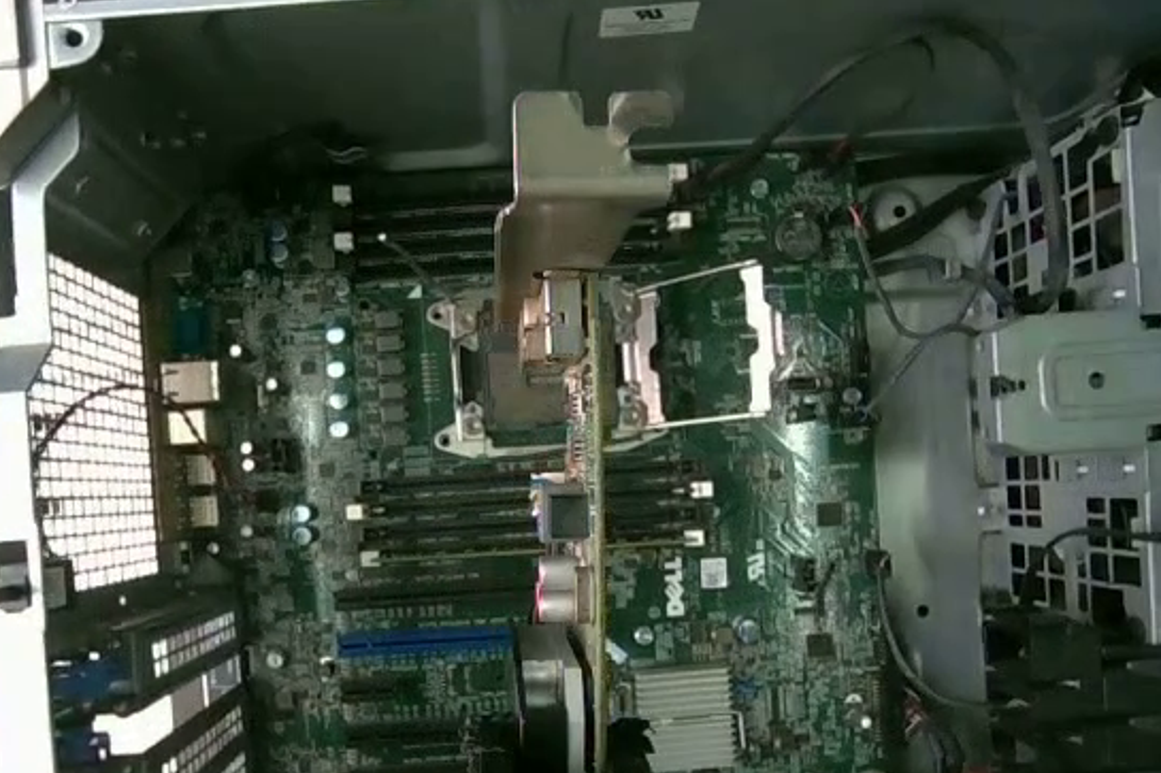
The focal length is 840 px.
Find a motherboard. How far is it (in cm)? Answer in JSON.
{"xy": [378, 501], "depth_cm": 36.8}
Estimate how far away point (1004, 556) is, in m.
0.383
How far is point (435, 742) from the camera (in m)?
0.374
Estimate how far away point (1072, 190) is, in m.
0.327
